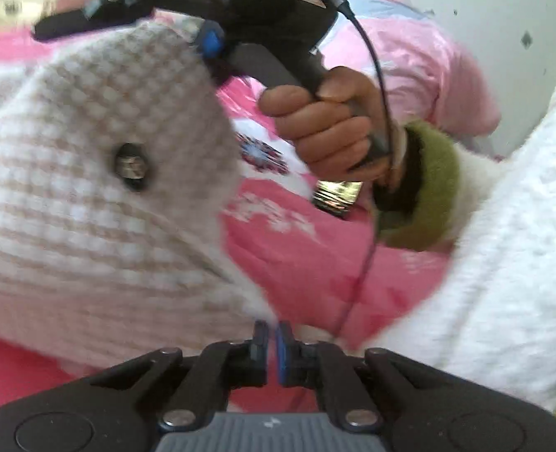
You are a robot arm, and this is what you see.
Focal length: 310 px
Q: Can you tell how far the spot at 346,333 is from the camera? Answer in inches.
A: Approximately 15.6 inches
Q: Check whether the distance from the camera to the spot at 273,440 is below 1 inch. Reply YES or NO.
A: NO
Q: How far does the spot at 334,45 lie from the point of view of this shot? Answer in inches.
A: Approximately 23.0 inches
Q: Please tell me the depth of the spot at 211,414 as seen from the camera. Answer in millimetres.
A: Approximately 59 millimetres
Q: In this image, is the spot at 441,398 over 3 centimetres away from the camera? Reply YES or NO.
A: YES
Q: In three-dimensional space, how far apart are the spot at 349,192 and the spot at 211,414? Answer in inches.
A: Approximately 23.0 inches
